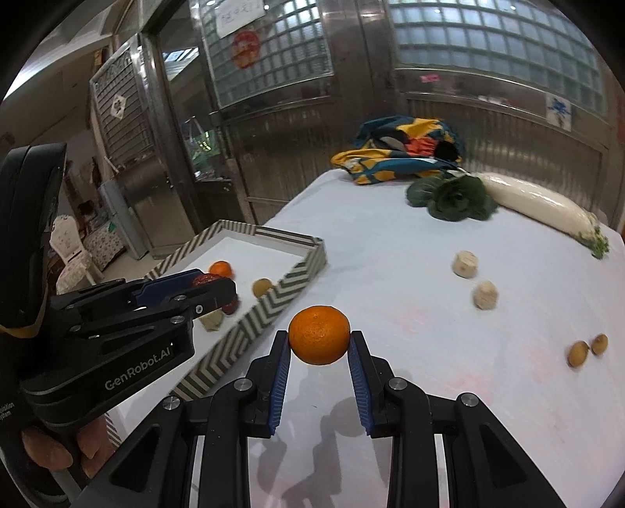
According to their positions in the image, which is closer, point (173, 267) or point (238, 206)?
point (173, 267)

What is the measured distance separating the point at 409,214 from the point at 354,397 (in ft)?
1.038

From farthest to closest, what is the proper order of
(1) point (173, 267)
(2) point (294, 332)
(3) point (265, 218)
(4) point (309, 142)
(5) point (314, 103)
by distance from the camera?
(3) point (265, 218) → (4) point (309, 142) → (5) point (314, 103) → (1) point (173, 267) → (2) point (294, 332)

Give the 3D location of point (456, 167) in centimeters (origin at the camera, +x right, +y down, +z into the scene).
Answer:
(32.4, -25.0, 43.6)

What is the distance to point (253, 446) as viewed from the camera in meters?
0.157

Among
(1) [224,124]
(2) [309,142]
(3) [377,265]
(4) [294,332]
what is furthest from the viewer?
(1) [224,124]

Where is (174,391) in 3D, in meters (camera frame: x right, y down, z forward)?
(-0.118, 0.096, 0.162)

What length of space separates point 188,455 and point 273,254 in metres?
0.312

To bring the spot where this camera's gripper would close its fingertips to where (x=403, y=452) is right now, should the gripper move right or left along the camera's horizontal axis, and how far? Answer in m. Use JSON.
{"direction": "right", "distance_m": 0.022}

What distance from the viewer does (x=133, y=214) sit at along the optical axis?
190.7cm

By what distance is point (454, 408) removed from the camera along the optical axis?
65 mm

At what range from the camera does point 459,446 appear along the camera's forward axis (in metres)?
0.050

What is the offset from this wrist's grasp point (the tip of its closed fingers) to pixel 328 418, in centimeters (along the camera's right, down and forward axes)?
(1.1, 7.5, 4.0)

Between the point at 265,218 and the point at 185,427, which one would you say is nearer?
the point at 185,427

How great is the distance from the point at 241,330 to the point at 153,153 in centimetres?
195.2

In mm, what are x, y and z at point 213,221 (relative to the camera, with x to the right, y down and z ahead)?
(-865, -483, 1914)

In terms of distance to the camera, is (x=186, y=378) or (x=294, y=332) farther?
(x=186, y=378)

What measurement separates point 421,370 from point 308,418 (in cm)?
10.4

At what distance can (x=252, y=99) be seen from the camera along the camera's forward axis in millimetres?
761

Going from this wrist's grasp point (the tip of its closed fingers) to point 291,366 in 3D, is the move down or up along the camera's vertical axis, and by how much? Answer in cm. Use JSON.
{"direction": "down", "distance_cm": 4.5}

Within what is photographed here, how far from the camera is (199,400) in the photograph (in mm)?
72

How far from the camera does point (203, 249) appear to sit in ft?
1.295

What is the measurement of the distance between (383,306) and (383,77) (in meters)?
0.638

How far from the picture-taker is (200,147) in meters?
1.456

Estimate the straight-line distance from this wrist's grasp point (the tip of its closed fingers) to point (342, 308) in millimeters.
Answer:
130

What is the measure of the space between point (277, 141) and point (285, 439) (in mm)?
981

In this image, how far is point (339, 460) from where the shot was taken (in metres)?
0.141
